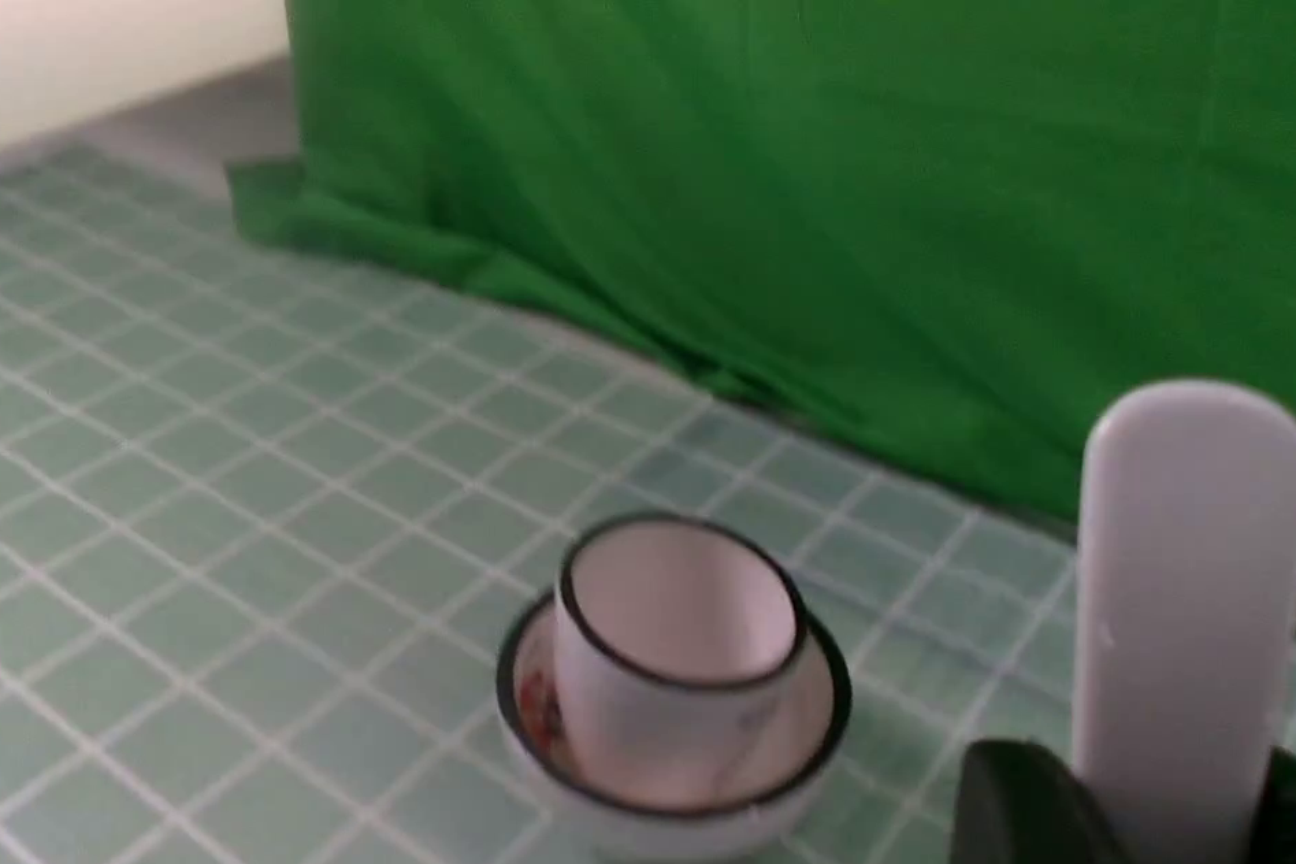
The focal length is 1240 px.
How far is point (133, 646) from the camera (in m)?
0.474
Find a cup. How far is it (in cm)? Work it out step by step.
Pixel: (682, 614)
Endpoints: (681, 516), (681, 805)
Apparent span = 805 - 516 = 289 px
Physical span: about 9.3 cm
Depth = focal length * physical span / apparent span = 1240 * 9.3 / 289 = 39.9 cm
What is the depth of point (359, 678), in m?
0.466
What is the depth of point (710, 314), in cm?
63.1
